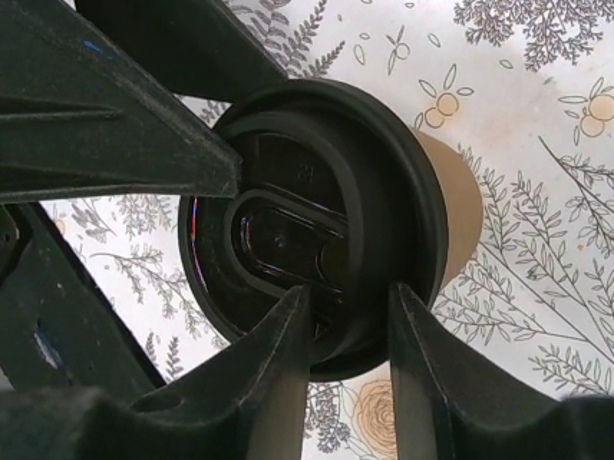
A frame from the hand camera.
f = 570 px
depth of the point at [197, 406]: 0.072 meters
the point at [124, 318]–the point at [355, 320] distance: 0.254 meters
which farther the point at [6, 227] or the point at [355, 320]: the point at [6, 227]
